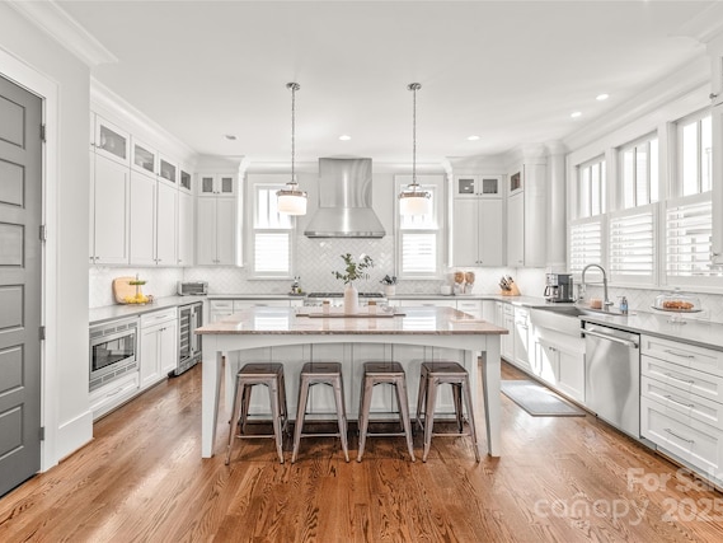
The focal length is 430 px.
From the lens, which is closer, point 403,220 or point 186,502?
point 186,502

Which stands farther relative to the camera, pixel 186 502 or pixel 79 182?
pixel 79 182

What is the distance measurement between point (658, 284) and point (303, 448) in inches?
139

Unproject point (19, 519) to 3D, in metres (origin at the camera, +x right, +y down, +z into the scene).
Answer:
(-1.80, 1.31, 2.23)

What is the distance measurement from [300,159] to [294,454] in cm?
467

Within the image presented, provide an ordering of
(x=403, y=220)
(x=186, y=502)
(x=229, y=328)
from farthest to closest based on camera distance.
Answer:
(x=403, y=220), (x=229, y=328), (x=186, y=502)

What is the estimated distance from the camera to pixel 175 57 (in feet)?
11.0

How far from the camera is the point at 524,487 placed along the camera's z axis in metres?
2.65

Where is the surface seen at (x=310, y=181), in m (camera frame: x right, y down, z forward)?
(-0.80, -1.41, 6.74)

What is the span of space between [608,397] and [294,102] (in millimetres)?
3886

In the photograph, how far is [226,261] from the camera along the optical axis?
256 inches

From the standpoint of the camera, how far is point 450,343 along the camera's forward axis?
3.02m

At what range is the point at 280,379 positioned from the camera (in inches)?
126

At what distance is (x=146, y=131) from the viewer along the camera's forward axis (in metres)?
4.88

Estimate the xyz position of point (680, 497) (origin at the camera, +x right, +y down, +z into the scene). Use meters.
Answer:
(1.86, 1.32, 2.57)

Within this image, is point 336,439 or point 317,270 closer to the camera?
point 336,439

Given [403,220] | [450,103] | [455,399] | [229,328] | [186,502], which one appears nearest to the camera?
[186,502]

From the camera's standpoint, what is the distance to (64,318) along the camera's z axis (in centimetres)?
289

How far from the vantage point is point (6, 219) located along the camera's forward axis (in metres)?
2.41

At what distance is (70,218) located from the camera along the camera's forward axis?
2939mm

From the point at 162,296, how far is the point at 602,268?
18.1ft

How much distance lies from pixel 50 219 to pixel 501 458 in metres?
3.43

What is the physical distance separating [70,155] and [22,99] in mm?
475
